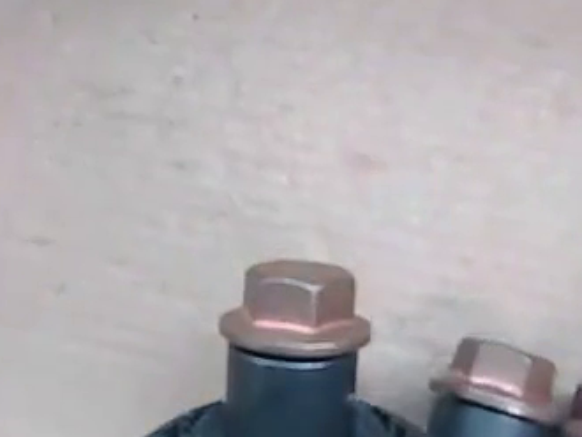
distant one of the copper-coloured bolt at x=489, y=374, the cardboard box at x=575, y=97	The cardboard box.
